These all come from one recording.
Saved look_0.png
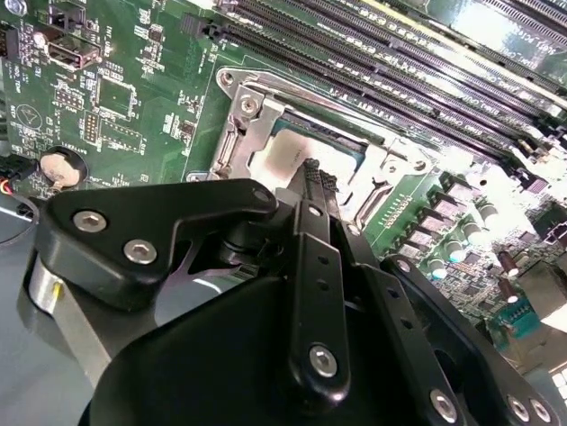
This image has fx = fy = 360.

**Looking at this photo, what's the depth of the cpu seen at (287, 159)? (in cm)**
16cm

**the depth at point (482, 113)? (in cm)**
14cm

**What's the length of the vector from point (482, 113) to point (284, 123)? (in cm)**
8cm

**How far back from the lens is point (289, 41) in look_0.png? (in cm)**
14cm

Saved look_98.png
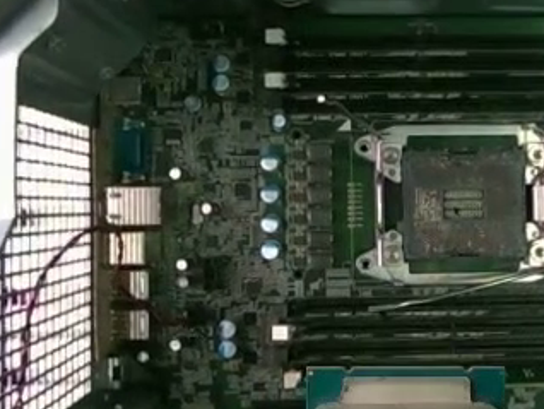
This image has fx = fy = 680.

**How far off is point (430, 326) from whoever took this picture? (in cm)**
32cm

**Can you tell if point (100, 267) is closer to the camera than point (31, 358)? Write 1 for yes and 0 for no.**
0

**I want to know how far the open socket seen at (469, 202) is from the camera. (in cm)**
31cm

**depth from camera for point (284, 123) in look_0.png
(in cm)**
15cm

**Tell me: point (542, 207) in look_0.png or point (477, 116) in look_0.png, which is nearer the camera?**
point (477, 116) in look_0.png

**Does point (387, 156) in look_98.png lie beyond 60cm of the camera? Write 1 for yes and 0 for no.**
0

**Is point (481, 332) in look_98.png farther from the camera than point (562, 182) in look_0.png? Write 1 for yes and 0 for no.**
1

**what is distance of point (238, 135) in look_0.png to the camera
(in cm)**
16cm

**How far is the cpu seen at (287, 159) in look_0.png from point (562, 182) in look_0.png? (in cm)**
13cm

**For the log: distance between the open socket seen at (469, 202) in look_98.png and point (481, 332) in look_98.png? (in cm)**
6cm

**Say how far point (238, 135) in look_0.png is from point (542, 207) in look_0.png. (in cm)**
15cm

